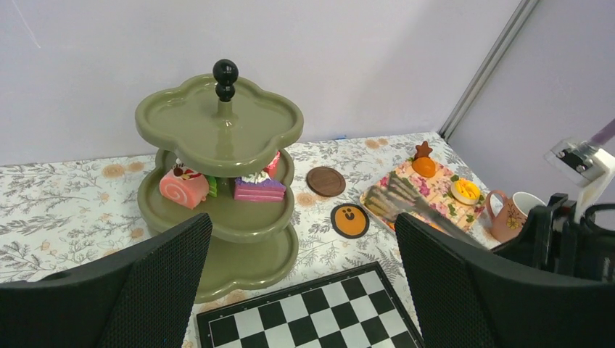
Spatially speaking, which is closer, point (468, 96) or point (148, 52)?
point (148, 52)

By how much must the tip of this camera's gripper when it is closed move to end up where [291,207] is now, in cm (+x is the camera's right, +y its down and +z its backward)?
(-2.2, 2.5, -29.9)

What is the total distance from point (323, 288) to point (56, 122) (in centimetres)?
54.4

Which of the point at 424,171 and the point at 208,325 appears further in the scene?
the point at 424,171

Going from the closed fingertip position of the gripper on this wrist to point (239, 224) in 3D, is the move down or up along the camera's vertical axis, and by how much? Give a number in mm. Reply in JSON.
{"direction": "down", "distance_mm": 44}

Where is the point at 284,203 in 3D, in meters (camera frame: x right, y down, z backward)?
(-0.036, 0.038, -0.460)

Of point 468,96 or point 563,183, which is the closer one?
point 563,183

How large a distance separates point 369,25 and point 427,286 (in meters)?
0.624

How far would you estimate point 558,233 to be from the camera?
0.880 feet

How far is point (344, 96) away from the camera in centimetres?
73.9

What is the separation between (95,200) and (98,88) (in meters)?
0.197

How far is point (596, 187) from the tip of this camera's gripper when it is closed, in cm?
26.5

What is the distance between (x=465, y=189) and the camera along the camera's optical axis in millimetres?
748

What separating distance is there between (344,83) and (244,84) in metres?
0.320

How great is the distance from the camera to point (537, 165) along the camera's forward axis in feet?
2.499

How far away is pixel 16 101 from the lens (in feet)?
1.618

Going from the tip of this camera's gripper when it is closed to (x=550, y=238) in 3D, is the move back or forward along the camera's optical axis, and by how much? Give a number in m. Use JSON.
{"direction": "forward", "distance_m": 0.121}

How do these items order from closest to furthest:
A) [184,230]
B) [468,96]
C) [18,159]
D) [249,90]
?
1. [184,230]
2. [249,90]
3. [18,159]
4. [468,96]

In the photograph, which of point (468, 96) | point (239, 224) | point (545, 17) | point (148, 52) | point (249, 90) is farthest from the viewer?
point (468, 96)

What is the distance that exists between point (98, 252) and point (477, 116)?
0.957 meters

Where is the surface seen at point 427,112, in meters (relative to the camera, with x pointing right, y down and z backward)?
(0.343, -0.187, -0.898)

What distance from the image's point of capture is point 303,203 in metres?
0.652

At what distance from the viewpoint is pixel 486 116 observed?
0.862m

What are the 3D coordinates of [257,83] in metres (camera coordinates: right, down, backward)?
(-0.104, -0.190, -0.632)

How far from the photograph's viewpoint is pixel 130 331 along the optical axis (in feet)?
0.257

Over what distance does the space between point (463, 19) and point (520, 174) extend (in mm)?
416

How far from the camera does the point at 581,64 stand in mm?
658
